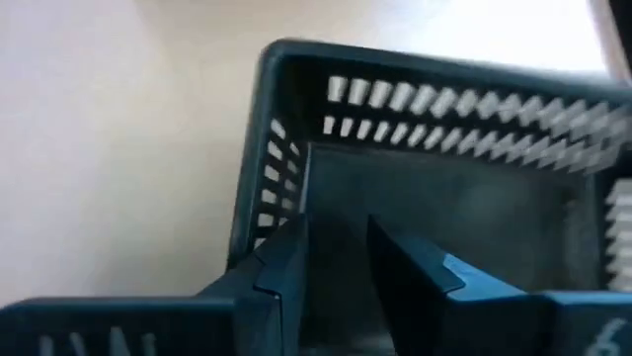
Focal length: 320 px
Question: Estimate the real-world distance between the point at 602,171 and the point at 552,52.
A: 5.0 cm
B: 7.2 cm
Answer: B

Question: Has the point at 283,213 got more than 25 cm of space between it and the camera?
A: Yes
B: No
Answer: B

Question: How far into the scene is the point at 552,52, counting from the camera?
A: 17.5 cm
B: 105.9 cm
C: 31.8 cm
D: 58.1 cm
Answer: A

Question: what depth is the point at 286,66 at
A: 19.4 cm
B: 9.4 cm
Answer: B

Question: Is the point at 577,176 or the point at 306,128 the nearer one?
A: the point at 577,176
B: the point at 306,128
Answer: B

